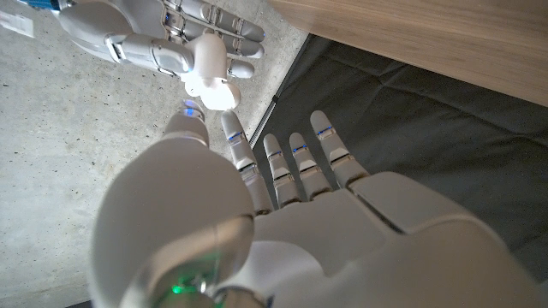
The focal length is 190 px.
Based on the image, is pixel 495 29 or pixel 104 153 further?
pixel 104 153

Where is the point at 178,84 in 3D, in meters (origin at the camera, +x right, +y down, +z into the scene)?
(-0.317, -0.239, 0.661)

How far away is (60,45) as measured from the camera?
0.472m

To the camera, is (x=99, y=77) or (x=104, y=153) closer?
(x=99, y=77)

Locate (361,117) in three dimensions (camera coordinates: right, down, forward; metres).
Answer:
(0.270, -0.112, 0.559)

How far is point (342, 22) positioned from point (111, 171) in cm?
86.7

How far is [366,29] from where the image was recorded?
443 mm

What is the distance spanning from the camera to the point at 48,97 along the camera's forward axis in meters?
0.507

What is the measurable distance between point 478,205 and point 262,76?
0.748 metres

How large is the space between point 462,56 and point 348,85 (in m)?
0.286

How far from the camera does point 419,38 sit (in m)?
0.356

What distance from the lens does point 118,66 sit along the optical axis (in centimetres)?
55.0

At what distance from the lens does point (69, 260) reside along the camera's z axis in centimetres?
77.8

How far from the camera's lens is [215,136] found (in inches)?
33.60

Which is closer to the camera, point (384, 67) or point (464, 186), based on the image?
point (464, 186)

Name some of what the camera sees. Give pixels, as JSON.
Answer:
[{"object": "case", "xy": [212, 76]}]

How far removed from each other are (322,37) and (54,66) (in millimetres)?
800

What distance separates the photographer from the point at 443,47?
34.3cm
